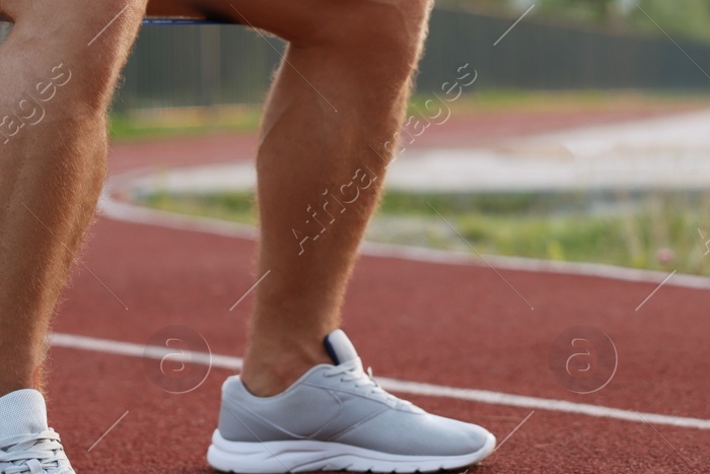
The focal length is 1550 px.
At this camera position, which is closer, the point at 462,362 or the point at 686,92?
the point at 462,362

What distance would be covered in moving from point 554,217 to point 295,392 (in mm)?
5466

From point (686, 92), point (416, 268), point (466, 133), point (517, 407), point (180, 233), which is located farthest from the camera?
point (686, 92)

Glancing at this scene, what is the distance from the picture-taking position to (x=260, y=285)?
3.01 meters

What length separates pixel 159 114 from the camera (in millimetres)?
20957

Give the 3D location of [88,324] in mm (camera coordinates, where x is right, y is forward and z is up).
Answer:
(-837, 4906, -273)

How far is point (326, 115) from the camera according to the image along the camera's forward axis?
2921 mm

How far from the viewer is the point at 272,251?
117 inches

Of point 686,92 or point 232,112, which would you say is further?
point 686,92

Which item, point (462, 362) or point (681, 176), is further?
point (681, 176)

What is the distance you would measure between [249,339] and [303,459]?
0.25 meters

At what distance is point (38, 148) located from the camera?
232cm

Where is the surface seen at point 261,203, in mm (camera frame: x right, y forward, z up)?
(-180, 2975, 65)

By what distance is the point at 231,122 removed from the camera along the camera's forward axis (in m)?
22.2

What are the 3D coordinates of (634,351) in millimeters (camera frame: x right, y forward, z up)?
(770, 4280, -315)

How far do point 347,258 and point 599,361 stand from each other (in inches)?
54.4

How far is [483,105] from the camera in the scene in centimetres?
3001

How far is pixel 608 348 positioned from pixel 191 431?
1.43 m

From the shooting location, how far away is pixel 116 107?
19400 millimetres

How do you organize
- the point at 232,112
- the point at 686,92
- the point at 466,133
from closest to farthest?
the point at 466,133 → the point at 232,112 → the point at 686,92

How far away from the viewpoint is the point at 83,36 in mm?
2280

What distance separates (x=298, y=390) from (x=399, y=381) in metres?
1.08

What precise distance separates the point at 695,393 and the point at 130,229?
4.41 meters
